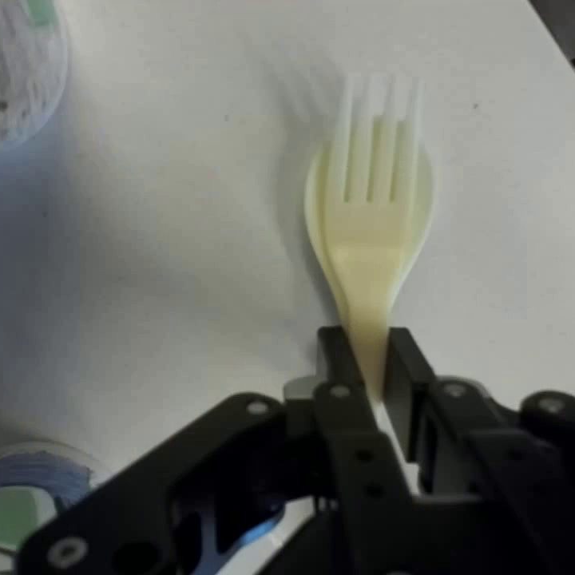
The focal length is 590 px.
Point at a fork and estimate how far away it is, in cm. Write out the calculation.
Position in the image: (374, 238)
Opposite edges: (374, 120), (374, 399)
Span in pixels = 399 - 120 = 279 px
Real span ≈ 7.9 cm
Depth = focal length · real span / span in pixels = 590 · 7.9 / 279 = 16.7 cm
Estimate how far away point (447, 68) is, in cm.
16.0
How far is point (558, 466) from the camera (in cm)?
9.5
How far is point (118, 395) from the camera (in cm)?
18.8
